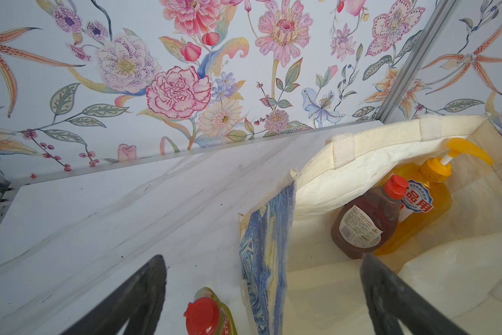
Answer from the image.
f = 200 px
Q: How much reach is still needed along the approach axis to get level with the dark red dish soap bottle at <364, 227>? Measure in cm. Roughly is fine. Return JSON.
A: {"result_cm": 19}
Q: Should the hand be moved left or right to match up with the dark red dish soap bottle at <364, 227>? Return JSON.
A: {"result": "right"}
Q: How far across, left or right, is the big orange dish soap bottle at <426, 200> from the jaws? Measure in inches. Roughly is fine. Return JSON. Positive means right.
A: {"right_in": 10}
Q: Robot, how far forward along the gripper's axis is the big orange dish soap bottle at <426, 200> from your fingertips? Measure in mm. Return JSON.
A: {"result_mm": 173}
